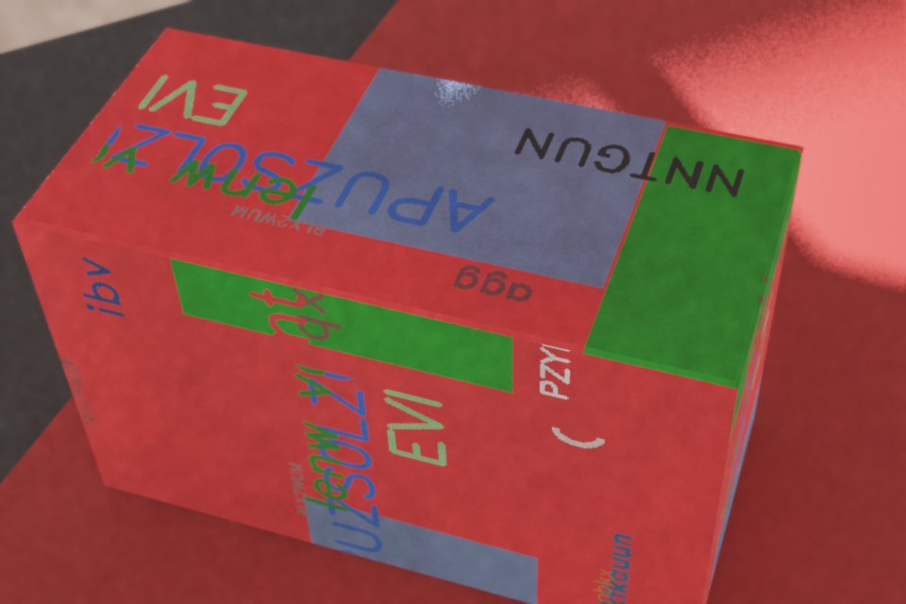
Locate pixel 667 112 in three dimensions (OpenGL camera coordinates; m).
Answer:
(0.058, 0.051, -0.388)

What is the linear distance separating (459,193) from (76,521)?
0.115 m

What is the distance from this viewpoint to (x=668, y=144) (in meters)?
0.259

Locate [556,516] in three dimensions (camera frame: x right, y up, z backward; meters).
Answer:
(0.019, -0.039, -0.260)

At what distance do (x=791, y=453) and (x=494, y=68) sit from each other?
0.150m

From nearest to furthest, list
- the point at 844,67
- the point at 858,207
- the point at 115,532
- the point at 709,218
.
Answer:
the point at 709,218 < the point at 115,532 < the point at 858,207 < the point at 844,67

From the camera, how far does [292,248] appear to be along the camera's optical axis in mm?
244

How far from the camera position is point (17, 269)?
0.375 metres

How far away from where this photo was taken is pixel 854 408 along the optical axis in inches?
12.45

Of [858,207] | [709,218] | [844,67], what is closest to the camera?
[709,218]

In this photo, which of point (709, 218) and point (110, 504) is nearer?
point (709, 218)

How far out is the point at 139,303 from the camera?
257 millimetres

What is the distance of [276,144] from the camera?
10.34 inches

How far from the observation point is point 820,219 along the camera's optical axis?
14.09 inches

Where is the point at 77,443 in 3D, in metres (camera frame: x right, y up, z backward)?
(-0.083, -0.031, -0.317)

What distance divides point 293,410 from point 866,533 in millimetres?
120

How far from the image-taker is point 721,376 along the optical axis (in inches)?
8.71

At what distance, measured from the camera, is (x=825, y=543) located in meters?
0.293

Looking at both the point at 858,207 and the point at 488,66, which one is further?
the point at 488,66

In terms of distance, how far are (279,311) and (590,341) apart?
54mm

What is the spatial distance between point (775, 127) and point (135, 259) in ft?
0.650

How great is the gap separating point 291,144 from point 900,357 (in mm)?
151

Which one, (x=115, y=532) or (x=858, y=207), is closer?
(x=115, y=532)
